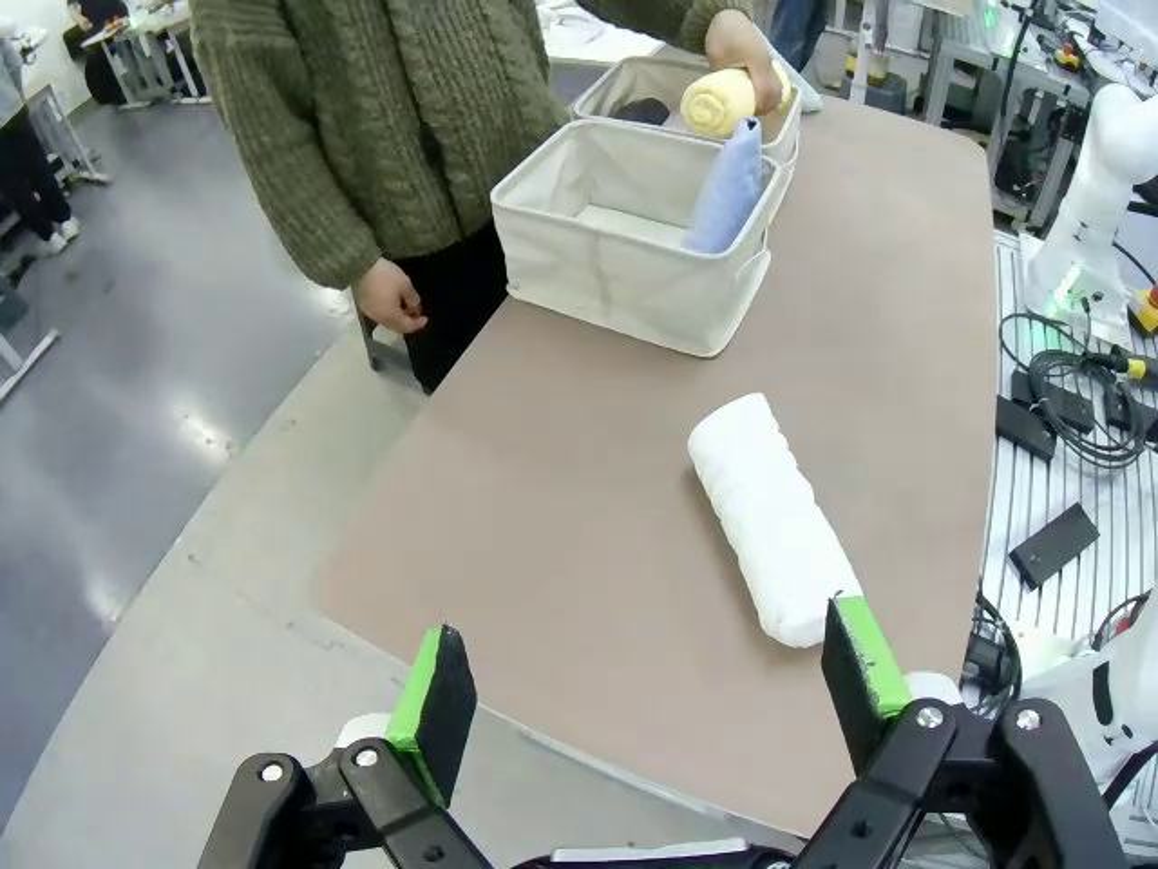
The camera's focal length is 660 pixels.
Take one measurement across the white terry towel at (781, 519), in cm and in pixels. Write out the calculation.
Real span ≈ 7.8 cm
Opposite edges: (730, 542), (815, 505)
Span in the image = sqrt((815 - 730)^2 + (542 - 505)^2) = 93 px
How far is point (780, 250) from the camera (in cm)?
80.7
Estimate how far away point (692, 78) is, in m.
0.882
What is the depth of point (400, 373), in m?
1.912
